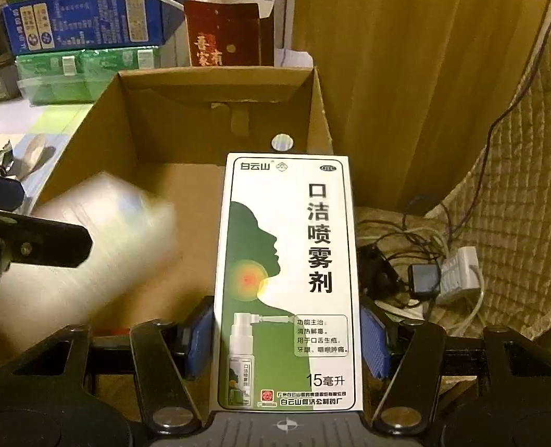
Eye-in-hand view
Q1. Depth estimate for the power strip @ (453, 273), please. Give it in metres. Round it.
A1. From where the picture was taken, the power strip @ (453, 273) is about 0.62 m away.

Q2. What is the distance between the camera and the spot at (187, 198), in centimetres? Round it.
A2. Along the camera's viewing axis, the spot at (187, 198) is 42 cm out.

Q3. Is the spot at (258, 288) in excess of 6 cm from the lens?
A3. Yes

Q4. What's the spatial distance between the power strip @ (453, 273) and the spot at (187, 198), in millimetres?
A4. From the power strip @ (453, 273) to the spot at (187, 198) it is 465 mm.

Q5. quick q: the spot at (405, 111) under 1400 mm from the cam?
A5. Yes

